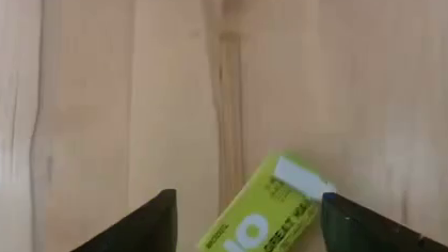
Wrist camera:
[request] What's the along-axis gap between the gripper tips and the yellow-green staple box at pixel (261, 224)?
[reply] approx. 2.3 cm
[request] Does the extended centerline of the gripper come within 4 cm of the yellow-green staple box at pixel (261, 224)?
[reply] yes
